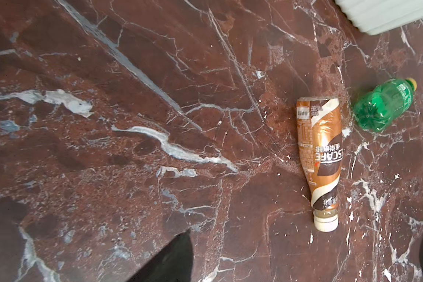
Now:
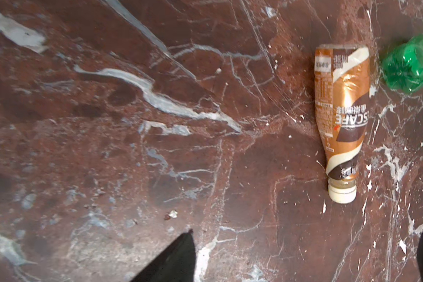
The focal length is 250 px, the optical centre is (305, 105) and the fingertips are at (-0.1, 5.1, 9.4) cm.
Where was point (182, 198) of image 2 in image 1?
[189, 232]
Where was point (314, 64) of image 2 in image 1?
[296, 113]
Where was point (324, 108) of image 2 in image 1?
[306, 148]
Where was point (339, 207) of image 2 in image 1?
[324, 237]
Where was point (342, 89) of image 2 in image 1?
[319, 132]
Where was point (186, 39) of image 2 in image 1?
[195, 100]
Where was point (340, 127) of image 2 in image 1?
[319, 163]
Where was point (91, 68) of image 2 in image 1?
[123, 126]
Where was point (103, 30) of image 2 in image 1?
[134, 97]
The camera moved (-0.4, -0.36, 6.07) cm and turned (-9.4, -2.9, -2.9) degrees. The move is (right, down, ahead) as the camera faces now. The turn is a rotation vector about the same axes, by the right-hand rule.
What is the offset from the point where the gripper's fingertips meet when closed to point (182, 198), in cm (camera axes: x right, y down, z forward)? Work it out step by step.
Same point in image 1: (189, 232)
Lens distortion: small
Without the rotation = (189, 232) rotated by (9.4, 2.9, 2.9) degrees = (206, 177)
Disparity in x = 206 - 182 = 24 px
Pixels from centre = 206 - 305 = -99 px
Depth = (focal length * move right - pixels from centre * move ahead) / disparity = (250 * (-0.4) - (-99) * 6.07) / 24 = (-100 - (-600.93)) / 24 = 500.93 / 24 = 20.9 cm
Right of the camera ≈ -10.4 cm
Down from the camera ≈ 7.3 cm
Offset = (right, down, depth) - fingertips = (-10.4, 7.3, 20.9) - (-0.1, 5.1, 9.4) = (-10.3, 2.2, 11.5) cm
Between the fingers? no
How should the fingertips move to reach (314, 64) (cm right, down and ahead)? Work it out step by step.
Same point in image 1: (296, 113)
Lens distortion: small
Without the rotation = (296, 113) rotated by (9.4, 2.9, 2.9) degrees = (309, 72)
Disparity in y = 72 - 64 = 8 px, too small to triangulate
Depth by eye ≈ 26.2 cm
Right of the camera ≈ 0.9 cm
Down from the camera ≈ -4.0 cm
Offset = (right, down, depth) - fingertips = (0.9, -4.0, 26.2) - (-0.1, 5.1, 9.4) = (1.0, -9.1, 16.8) cm
Between the fingers? no
